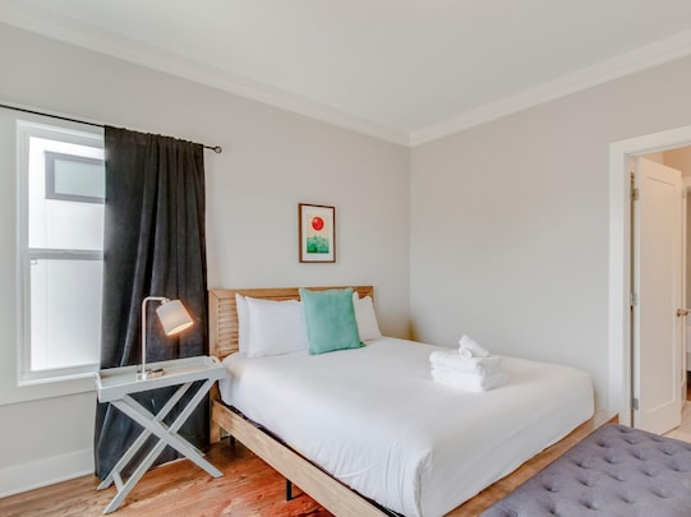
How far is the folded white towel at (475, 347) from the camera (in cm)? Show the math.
Opposite edges: (460, 338), (489, 356)
Physical span ≈ 18.2 cm
Span in pixels = √((489 − 460)² + (356 − 338)²) = 34 px
Focal length ≈ 400 px
Distance from the camera = focal length × physical span ÷ span in pixels = 400 × 18.2 ÷ 34 = 214.1 cm
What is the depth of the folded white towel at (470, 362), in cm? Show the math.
Opposite edges: (429, 358), (502, 367)
Physical span ≈ 38.3 cm
Span in pixels = √((502 − 429)² + (367 − 358)²) = 74 px
Distance from the camera = focal length × physical span ÷ span in pixels = 400 × 38.3 ÷ 74 = 207.0 cm
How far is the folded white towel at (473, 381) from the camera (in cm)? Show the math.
Opposite edges: (432, 378), (506, 381)
Physical span ≈ 37.8 cm
Span in pixels = √((506 − 432)² + (381 − 378)²) = 74 px
Distance from the camera = focal length × physical span ÷ span in pixels = 400 × 37.8 ÷ 74 = 204.3 cm
